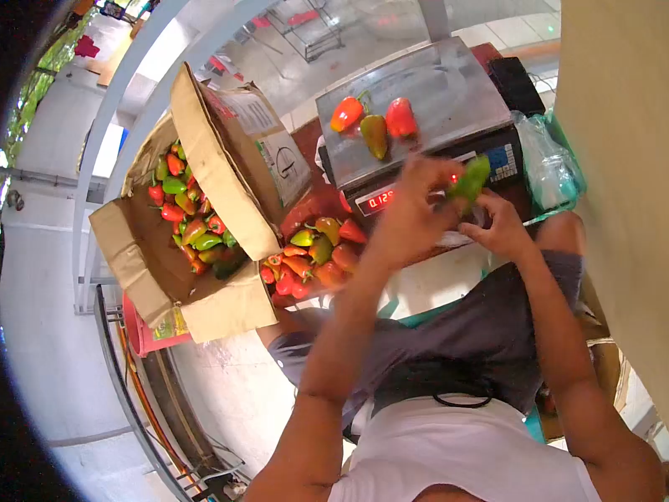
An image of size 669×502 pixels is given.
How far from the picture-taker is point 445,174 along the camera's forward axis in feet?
0.877

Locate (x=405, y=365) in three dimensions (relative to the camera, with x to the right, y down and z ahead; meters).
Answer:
(0.113, 0.199, 0.400)

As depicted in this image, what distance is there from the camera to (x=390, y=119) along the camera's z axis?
14.79 inches

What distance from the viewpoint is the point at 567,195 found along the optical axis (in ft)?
1.076

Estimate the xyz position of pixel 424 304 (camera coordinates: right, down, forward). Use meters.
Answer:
(0.334, 0.206, 0.919)

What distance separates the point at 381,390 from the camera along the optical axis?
41.2cm

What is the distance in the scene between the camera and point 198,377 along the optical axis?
1.849 metres

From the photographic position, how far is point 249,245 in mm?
355

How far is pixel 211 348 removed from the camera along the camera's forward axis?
64.96 inches

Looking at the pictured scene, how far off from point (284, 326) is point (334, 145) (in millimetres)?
405

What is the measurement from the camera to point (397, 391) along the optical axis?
390 millimetres

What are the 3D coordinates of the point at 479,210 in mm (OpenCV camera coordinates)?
(236, -66, 372)

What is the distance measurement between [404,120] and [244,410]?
1.913m

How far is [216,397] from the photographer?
5.587 ft

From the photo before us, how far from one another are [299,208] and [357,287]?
0.403 meters
